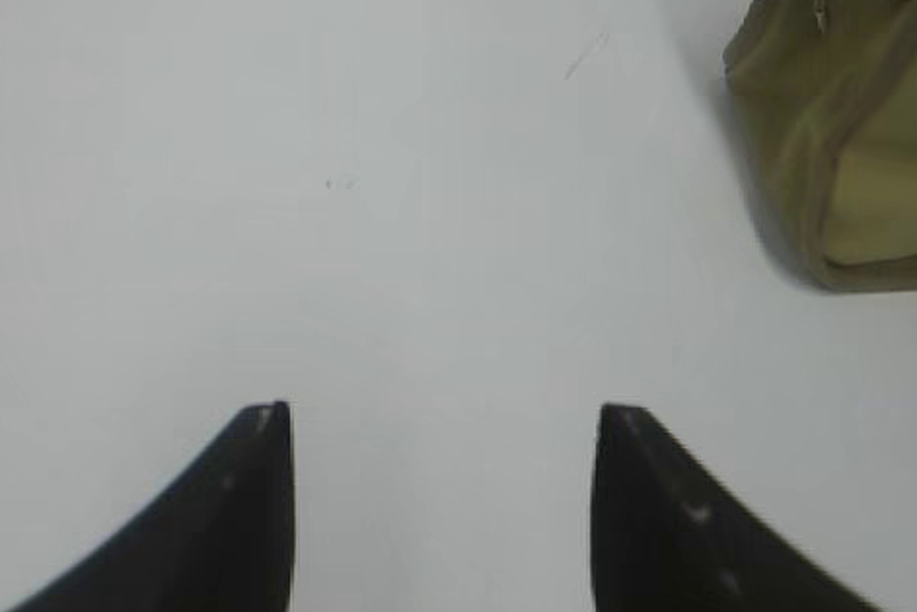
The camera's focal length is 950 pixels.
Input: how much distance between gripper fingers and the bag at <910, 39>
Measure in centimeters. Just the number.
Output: 29.2
